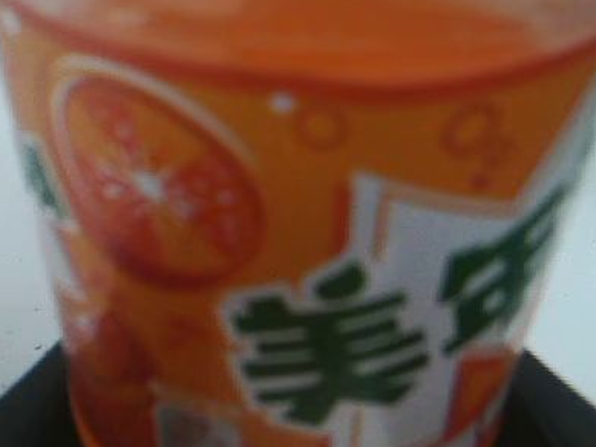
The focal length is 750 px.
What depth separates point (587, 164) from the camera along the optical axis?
11.84 inches

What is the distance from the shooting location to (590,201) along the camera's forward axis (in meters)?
0.285

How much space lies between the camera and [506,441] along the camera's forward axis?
0.325 ft

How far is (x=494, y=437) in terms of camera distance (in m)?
0.103

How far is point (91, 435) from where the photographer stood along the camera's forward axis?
103mm

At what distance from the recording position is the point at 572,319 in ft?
0.805

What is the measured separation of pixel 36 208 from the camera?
0.262m

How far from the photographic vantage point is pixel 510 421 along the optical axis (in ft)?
0.319

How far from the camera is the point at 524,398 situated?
95mm
